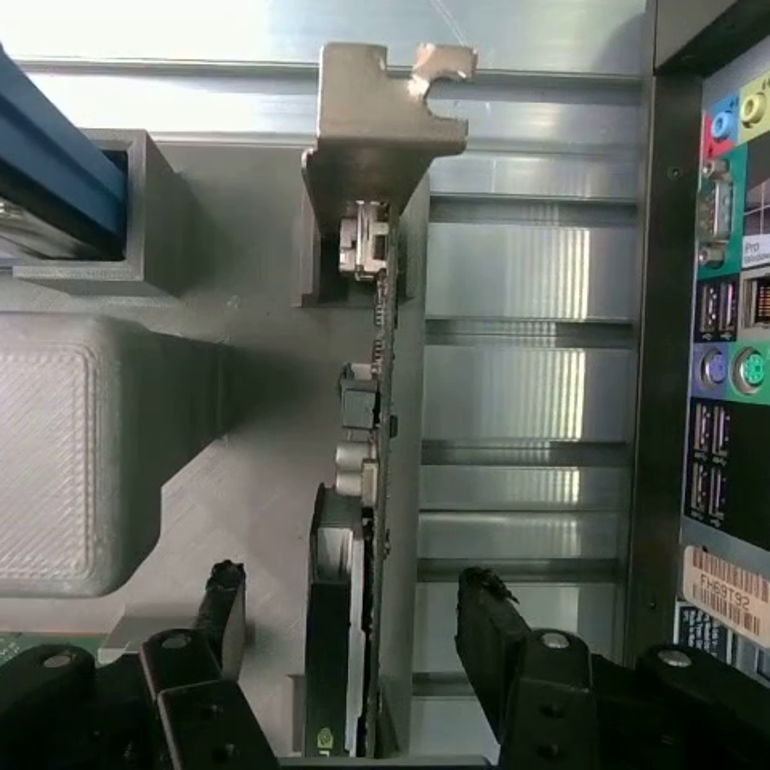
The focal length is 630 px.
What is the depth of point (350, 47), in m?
0.076
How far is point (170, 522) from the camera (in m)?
0.202
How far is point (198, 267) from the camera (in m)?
0.197
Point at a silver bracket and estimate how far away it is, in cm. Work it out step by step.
Location: (379, 135)
Edges: (318, 130), (463, 149)
Size in pixels = √((463 - 318)² + (149 - 130)²) = 146 px
Physical size ≈ 1.9 cm
Depth = focal length · physical size / size in pixels = 630 · 1.9 / 146 = 8.2 cm
